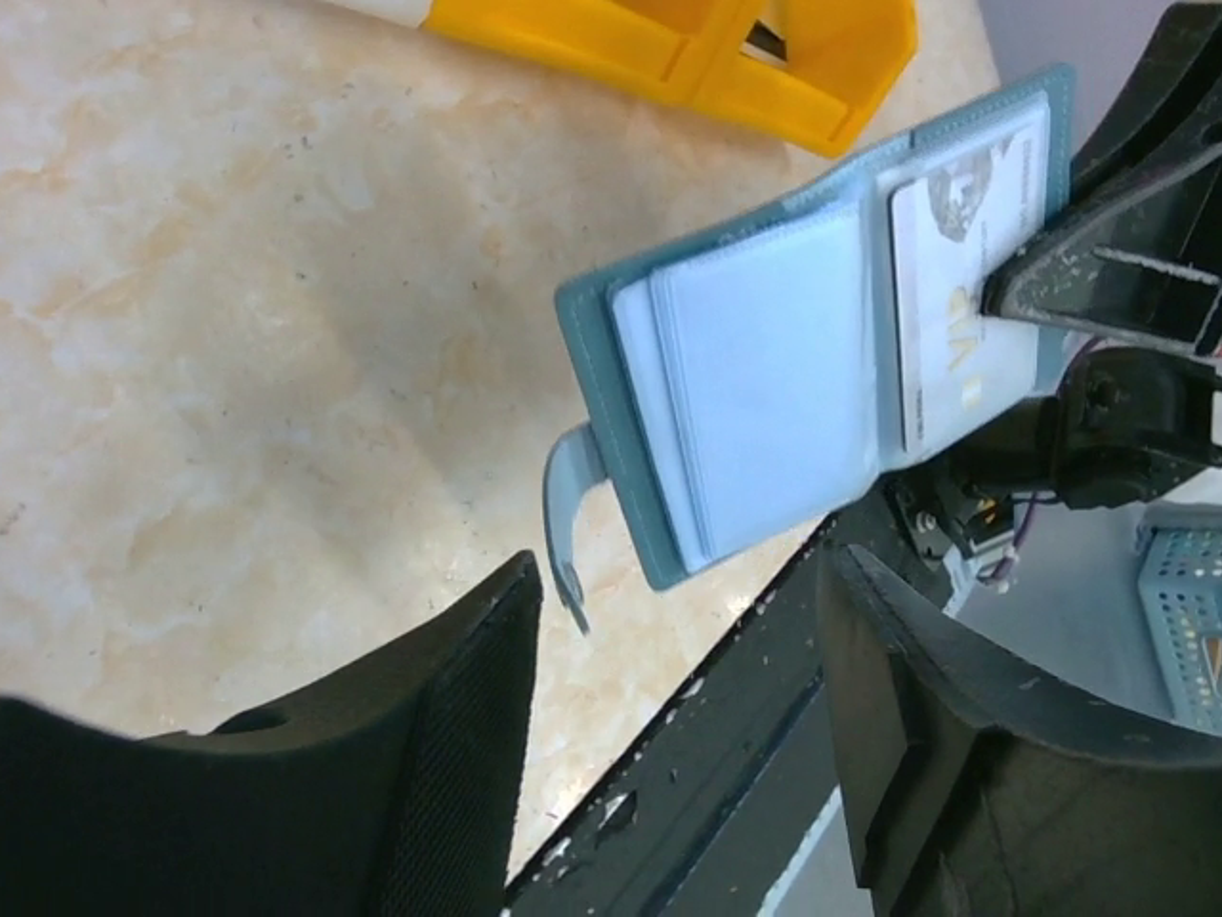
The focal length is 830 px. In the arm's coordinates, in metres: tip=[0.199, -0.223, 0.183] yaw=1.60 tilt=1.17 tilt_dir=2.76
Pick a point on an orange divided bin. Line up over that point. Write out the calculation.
Orange divided bin: pixel (652, 46)
Going straight down, the gripper lands at: (335, 569)
Error right in the picture: about 0.093 m
Error up in the picture: about 0.207 m
Picture right, in the arm's axes = (cos(yaw), sin(yaw)) = (cos(1.60), sin(1.60)) = (-0.029, 1.000)
Picture up, in the arm's axes = (-sin(yaw), cos(yaw)) = (-1.000, -0.029)
Move = error right * picture right + error up * picture up = 0.093 * (-0.029, 1.000) + 0.207 * (-1.000, -0.029) = (-0.210, 0.087) m
Goal = tip + move = (0.199, -0.223) + (-0.210, 0.087) = (-0.011, -0.136) m
Length of the move = sqrt((-0.210)^2 + 0.087^2) = 0.227 m
Lined up to begin with (within 0.02 m)? 0.227 >= 0.02, so no
